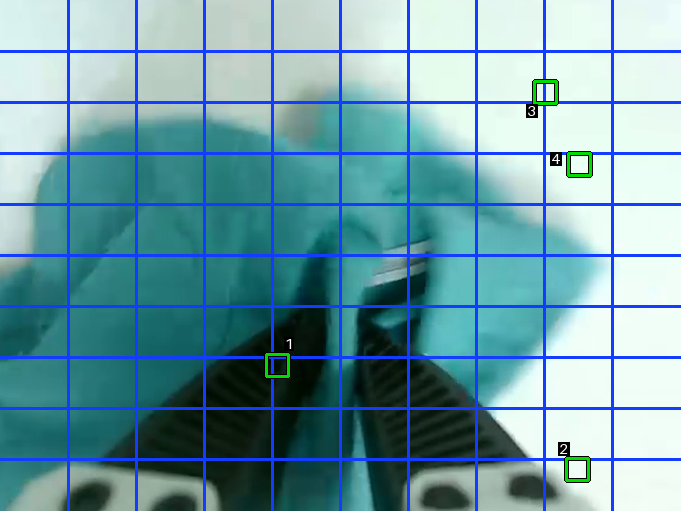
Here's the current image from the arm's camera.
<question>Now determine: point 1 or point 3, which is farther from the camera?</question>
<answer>Point 3</answer>
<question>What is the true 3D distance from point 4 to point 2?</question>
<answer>0.104 m</answer>
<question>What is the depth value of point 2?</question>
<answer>0.183 m</answer>
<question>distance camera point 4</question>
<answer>0.170 m</answer>
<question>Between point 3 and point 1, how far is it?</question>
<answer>0.121 m</answer>
